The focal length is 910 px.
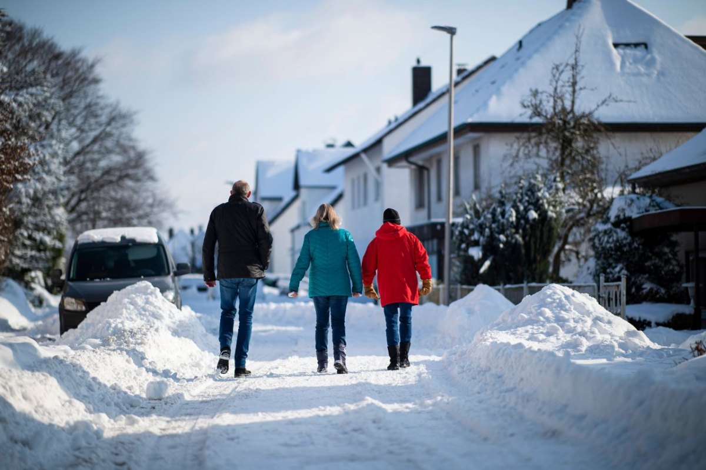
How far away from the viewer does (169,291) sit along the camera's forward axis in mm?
15227

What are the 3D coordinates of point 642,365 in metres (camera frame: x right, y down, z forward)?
(2.43, 1.10, 7.66)

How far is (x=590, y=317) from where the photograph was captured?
10773 mm

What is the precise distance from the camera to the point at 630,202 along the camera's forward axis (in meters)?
20.4

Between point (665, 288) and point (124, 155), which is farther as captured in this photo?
point (124, 155)

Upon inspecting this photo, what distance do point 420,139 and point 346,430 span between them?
89.6 feet

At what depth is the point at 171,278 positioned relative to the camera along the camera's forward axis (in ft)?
51.4

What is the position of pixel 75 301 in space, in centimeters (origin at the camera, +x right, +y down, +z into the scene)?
(-456, 109, 1496)

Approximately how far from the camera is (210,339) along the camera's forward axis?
1392 cm

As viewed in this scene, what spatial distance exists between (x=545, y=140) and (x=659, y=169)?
18.2ft

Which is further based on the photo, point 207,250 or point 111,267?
point 111,267

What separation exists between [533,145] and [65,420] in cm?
2135

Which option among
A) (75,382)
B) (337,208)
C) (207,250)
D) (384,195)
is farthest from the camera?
(337,208)

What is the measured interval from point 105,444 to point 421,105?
33738 millimetres

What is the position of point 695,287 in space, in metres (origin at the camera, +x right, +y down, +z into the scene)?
(6.45, 0.98, 17.16)

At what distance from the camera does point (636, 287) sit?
20.5 metres

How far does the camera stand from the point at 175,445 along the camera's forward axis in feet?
20.3

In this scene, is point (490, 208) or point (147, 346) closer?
point (147, 346)

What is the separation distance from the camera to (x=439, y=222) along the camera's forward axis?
29734 millimetres

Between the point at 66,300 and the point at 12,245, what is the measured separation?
665 inches

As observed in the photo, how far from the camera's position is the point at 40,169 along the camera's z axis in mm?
33781

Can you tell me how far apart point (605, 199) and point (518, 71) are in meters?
7.39

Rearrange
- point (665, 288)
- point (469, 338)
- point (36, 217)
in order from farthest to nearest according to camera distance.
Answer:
point (36, 217) → point (665, 288) → point (469, 338)
